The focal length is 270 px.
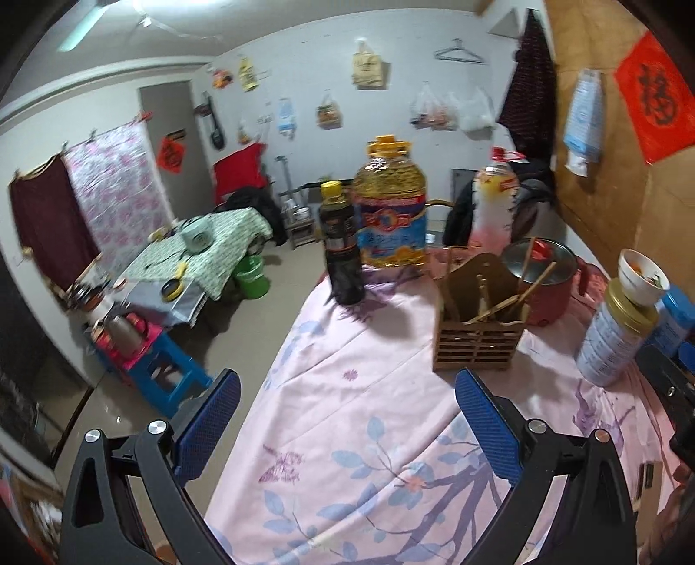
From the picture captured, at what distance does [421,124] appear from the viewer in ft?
6.470

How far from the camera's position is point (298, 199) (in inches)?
97.86

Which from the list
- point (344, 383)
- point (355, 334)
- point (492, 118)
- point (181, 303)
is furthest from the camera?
point (492, 118)

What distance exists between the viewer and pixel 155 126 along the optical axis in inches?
65.59

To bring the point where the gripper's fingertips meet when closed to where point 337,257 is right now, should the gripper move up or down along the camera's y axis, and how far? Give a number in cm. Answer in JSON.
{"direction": "up", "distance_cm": 11.3}

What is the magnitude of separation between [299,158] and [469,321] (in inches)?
103.28

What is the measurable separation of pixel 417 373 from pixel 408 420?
9.2 cm

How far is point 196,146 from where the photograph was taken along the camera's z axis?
7.468 ft

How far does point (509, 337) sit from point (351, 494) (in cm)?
33.1

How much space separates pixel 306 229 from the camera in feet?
8.130

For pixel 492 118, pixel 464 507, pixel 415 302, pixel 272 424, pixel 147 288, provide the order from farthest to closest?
pixel 492 118 → pixel 147 288 → pixel 415 302 → pixel 272 424 → pixel 464 507

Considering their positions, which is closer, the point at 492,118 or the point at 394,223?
the point at 394,223

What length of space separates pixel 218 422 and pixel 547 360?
541 mm

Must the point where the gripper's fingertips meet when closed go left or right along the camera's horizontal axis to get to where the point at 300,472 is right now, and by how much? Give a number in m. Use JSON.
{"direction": "left", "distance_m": 0.070}

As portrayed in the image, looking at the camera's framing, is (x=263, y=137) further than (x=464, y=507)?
Yes

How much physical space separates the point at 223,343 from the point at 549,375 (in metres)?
1.716

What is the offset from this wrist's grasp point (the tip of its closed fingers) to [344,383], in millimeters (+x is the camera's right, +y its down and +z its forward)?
(-8, 116, 317)

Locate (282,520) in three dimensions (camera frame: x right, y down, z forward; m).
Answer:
(-0.093, 0.312, 0.264)

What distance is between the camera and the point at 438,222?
2483 millimetres

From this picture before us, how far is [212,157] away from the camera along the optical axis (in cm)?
249.3

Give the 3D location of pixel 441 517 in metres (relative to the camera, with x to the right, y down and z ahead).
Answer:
(0.123, 0.295, 0.248)

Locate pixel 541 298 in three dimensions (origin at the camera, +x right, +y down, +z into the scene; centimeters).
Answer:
(35.8, 0.6, 40.4)

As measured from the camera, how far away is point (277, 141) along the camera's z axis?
7.725ft

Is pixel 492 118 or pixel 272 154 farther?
pixel 272 154

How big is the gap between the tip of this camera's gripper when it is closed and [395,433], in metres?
0.298

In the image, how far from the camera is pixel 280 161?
2.499 metres

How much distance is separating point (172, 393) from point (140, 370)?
243 mm
